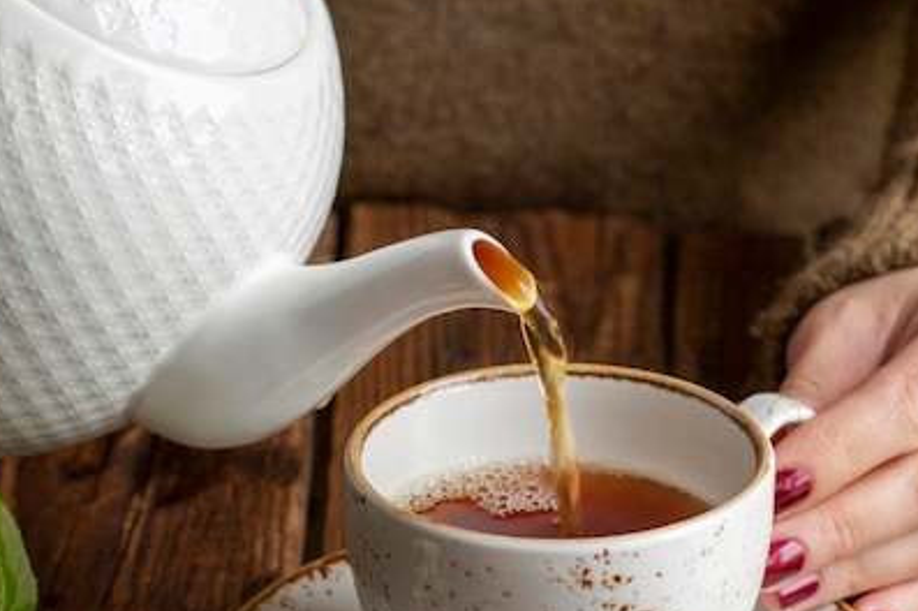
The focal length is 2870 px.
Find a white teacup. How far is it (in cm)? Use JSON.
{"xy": [563, 593], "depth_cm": 61.8}
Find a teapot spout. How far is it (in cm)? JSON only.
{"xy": [315, 332], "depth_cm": 66.6}
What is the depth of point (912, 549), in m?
0.739
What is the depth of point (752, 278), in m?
0.947
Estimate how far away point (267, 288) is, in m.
0.675
